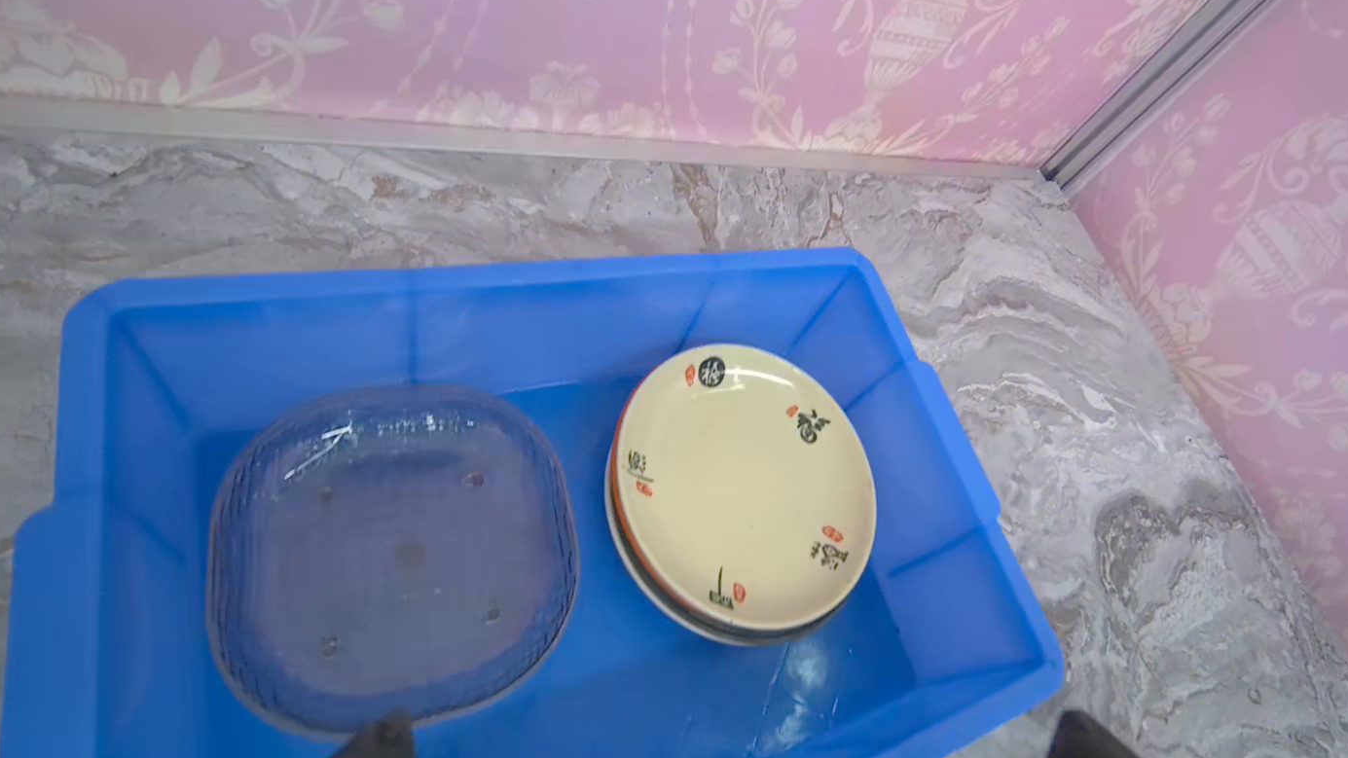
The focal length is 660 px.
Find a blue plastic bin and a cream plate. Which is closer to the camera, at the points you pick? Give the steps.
Blue plastic bin: pixel (459, 277), depth ≈ 28.5 cm
Cream plate: pixel (750, 477), depth ≈ 37.1 cm
Depths: 28.5 < 37.1
Answer: blue plastic bin
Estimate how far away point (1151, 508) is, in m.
0.544
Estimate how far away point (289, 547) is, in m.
0.283
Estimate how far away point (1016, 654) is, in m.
0.324
